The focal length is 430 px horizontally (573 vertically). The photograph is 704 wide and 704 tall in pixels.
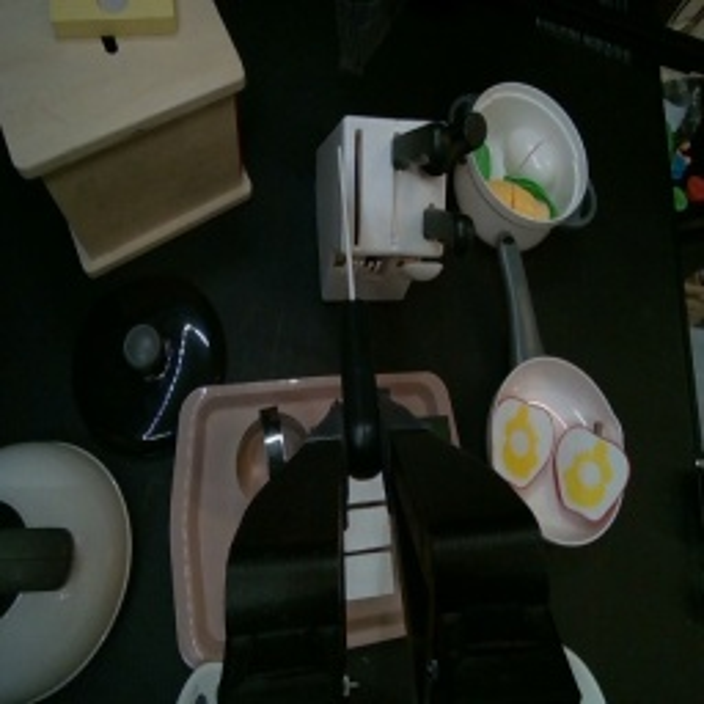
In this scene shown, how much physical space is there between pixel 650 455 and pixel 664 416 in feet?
0.114

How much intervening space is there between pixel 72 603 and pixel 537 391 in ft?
1.143

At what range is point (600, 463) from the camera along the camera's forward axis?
0.336 meters

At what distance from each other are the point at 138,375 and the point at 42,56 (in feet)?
0.544

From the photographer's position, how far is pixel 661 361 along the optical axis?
16.23 inches

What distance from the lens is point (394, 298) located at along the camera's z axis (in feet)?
1.233

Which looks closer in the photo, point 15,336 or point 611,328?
point 15,336

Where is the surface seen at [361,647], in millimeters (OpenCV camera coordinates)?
(6, 157, 307)

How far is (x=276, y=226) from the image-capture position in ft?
1.261

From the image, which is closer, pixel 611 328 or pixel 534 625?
pixel 534 625

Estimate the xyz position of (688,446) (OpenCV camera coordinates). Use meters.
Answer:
(0.310, 0.064, 0.394)

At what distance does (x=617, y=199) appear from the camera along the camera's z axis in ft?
1.484

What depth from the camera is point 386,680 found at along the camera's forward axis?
0.307m

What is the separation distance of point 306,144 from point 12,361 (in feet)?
0.909

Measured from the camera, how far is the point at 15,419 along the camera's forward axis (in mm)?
313

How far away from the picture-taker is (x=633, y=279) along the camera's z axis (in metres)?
0.431

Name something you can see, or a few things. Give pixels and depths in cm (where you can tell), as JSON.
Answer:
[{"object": "cleaver", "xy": [356, 386]}, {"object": "holder", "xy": [383, 210], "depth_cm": 28.4}, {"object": "pink tray", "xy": [232, 474], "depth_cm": 32.2}, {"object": "wooden box", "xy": [127, 130], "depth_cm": 26.9}]

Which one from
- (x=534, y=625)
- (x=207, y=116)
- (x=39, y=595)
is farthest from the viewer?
(x=207, y=116)
